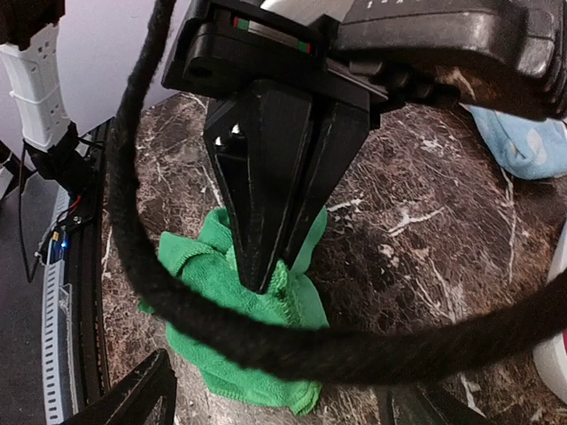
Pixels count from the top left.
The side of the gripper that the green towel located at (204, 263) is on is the left.
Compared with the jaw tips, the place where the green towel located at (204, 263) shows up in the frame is higher.
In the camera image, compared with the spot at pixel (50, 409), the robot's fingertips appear higher.
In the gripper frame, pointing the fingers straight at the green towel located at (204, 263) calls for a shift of 0.062 m to the left and 0.062 m down.
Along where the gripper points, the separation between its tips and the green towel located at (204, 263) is 0.149 m.
